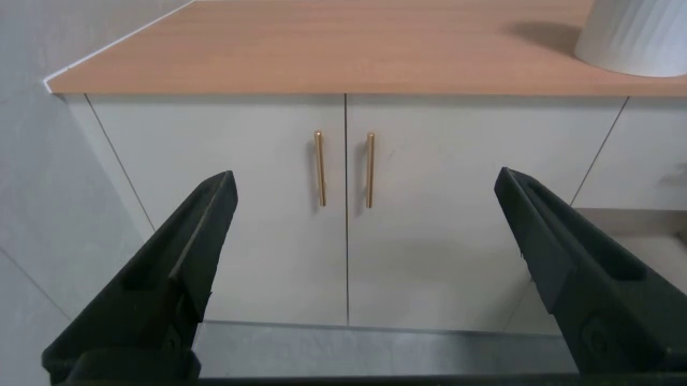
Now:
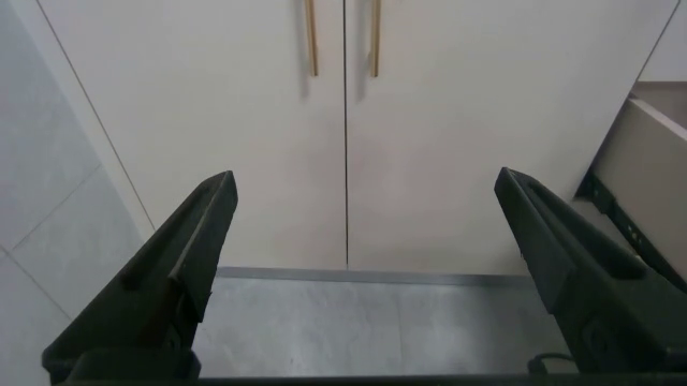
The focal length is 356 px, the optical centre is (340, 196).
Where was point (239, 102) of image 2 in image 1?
[263, 215]
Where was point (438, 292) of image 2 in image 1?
[426, 339]
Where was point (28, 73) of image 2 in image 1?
[102, 201]
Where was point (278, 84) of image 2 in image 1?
[294, 204]
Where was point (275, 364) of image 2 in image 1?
out of view
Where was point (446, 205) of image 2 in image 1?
[428, 283]
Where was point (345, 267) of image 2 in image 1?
[345, 323]
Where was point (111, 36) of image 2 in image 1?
[166, 174]
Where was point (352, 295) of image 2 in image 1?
[352, 341]
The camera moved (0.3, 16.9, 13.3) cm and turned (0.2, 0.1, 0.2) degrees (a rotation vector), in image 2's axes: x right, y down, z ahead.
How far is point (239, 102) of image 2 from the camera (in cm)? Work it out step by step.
In image 1: (263, 215)
Lens distortion: small
Corrected for the turn = (263, 215) rotated by (-0.2, -0.1, -0.2) degrees = (262, 217)
Shift in y = 217 − 102 = 115 px
Pixels from centre = 217 − 196 = 21 px
Depth = (focal length × move down − pixels from centre × move ahead) ÷ shift = (356 × 16.9 − 21 × 13.3) ÷ 115 = (6016.4 − 279.3) ÷ 115 = 5737.1 ÷ 115 = 49.9 cm
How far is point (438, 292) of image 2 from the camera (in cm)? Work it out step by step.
In image 1: (426, 339)
Lens distortion: small
Corrected for the turn = (426, 339) rotated by (-0.2, -0.1, -0.2) degrees = (426, 340)
Shift in y = 340 − 292 = 48 px
Pixels from centre = 340 − 196 = 144 px
Depth = (focal length × move down − pixels from centre × move ahead) ÷ shift = (356 × 16.9 − 144 × 13.3) ÷ 48 = (6016.4 − 1915.2) ÷ 48 = 4101.2 ÷ 48 = 85.4 cm
